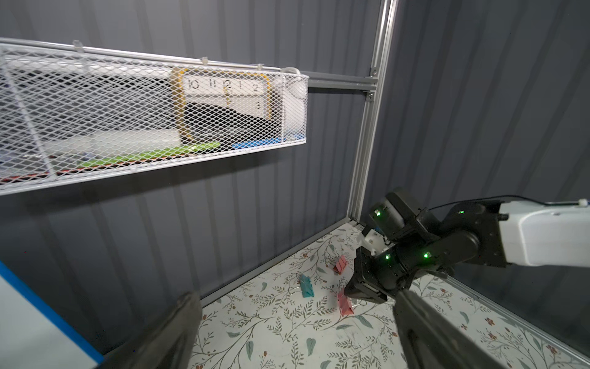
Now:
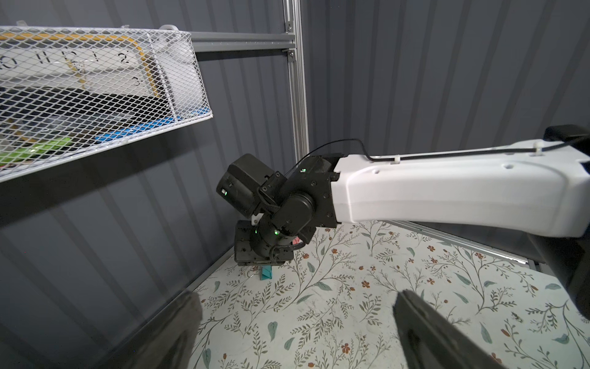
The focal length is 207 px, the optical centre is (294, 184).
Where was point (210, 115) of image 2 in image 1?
[304, 141]
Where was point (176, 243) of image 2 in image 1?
[240, 238]
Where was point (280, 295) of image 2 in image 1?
[321, 315]
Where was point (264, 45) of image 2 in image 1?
[350, 85]
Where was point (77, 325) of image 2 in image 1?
[160, 281]
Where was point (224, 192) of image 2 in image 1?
moved
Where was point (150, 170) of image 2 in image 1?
[240, 172]
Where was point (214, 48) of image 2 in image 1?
[312, 84]
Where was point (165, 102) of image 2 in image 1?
[279, 127]
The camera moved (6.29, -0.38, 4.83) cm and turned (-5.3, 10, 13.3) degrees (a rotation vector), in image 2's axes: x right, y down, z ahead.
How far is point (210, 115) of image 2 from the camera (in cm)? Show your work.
Match in image 1: (304, 141)
Lens distortion: small
With the camera's turn undone = (304, 141) rotated by (5.3, -10, -13.3) degrees = (255, 123)
Parallax in x = 255 − 210 = 45 px
Pixels from centre = 255 − 294 = -39 px
Depth = (focal length × move right − pixels from centre × move ahead) / parallax = (207 × 6.29 − (-39) × 4.83) / 45 = (1302.03 − (-188.37)) / 45 = 1490.4 / 45 = 33.1 cm
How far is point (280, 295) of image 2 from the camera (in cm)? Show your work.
Match in image 1: (321, 315)
Lens distortion: small, but non-square pixels can throw off triangulation
Depth ≈ 44.2 cm
